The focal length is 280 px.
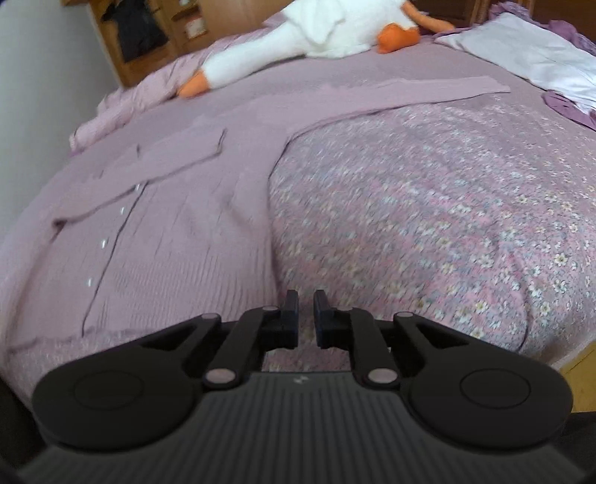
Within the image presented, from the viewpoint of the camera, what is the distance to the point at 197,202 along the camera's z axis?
28.6 centimetres

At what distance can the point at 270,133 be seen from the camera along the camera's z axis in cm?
36.4

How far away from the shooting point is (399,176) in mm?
240

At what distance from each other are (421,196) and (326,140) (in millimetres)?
149

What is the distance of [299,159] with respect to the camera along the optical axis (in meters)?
0.302

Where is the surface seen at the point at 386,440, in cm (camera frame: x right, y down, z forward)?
(1.5, 3.7, 3.8)

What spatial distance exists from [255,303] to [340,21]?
91.4 cm

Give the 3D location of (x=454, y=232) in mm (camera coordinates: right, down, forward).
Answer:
(112, 0, 184)

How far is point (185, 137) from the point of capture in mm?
475

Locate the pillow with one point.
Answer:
(529,56)

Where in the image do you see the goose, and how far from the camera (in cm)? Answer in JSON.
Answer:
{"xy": [298, 34], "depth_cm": 74.1}

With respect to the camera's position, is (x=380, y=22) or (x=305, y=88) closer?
(x=305, y=88)

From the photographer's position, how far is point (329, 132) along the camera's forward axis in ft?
1.094

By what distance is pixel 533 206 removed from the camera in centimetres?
17.4

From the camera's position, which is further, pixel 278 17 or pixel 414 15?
pixel 278 17

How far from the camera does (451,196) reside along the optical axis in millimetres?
207

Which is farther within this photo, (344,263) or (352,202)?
(352,202)

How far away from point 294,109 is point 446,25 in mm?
964

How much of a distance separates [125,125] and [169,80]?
0.266 m
